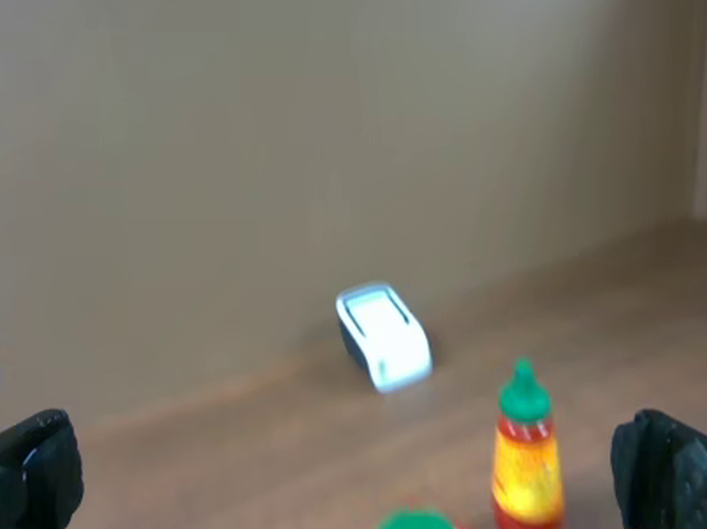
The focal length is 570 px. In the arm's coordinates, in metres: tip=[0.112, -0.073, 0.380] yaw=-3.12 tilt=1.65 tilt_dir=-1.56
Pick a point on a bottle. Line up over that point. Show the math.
Bottle: pixel (526, 489)
Going straight down, the gripper lands: below the image
Offset right in the image ≈ 0.099 m
Offset up in the image ≈ 0.285 m
Image right, in the arm's axes = (cos(yaw), sin(yaw)) = (cos(-3.12), sin(-3.12)) = (-1.000, -0.022)
Image up, in the arm's axes = (-sin(yaw), cos(yaw)) = (0.022, -1.000)
Move = offset right * image right + offset up * image up = 0.099 * (-1.000, -0.022) + 0.285 * (0.022, -1.000) = (-0.093, -0.287) m
Target = tip + move = (0.112, -0.073) + (-0.093, -0.287) = (0.019, -0.360) m
Distance to move = sqrt((-0.093)^2 + (-0.287)^2) = 0.302 m
Already lined up (within 0.02 m)? 0.302 >= 0.02, so no
